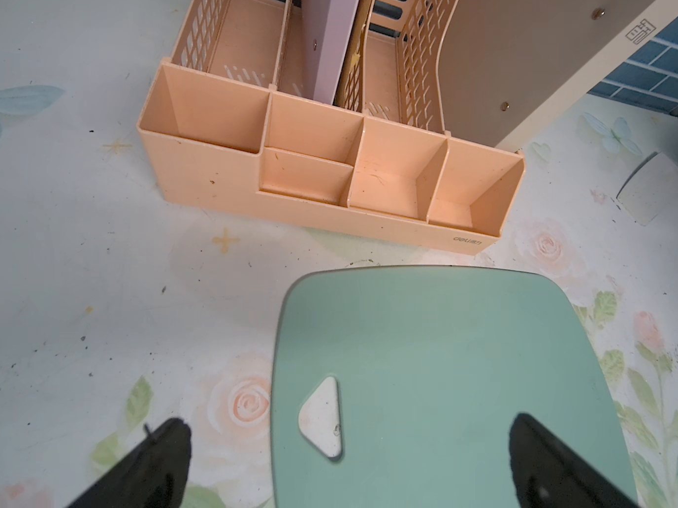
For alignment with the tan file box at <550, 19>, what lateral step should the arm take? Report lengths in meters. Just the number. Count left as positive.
-0.169
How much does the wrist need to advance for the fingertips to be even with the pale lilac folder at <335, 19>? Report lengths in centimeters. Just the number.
20.7
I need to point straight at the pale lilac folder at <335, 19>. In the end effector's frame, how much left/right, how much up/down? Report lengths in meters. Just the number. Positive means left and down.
(0.009, -0.108)
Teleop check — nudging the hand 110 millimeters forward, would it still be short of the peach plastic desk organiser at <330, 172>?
Yes
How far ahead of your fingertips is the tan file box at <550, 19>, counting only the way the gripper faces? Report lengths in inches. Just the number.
10.2
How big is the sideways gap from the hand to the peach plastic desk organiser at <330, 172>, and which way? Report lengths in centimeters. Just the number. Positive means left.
1.6
